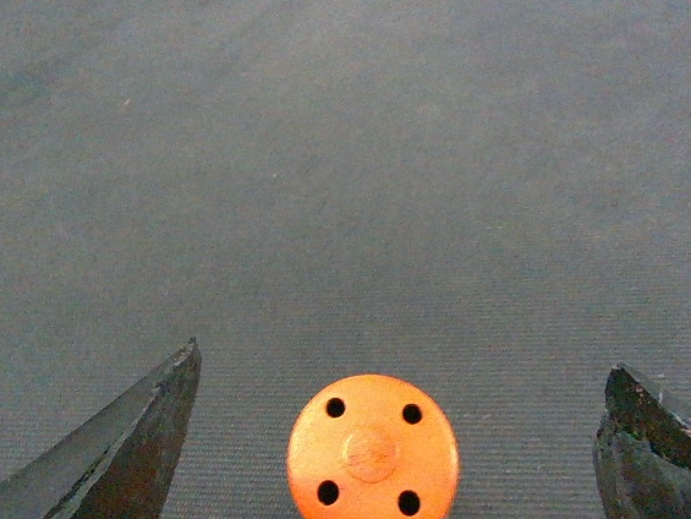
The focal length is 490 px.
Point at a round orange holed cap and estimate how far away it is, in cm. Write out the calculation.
Position in the image: (372, 458)
Edges: (289, 455), (458, 455)
Size in pixels = 458 - 289 = 169 px
Physical size ≈ 4.4 cm
Depth = focal length * physical size / size in pixels = 490 * 4.4 / 169 = 12.8 cm
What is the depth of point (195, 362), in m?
0.10
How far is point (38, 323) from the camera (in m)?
0.28
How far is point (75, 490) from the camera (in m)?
0.06
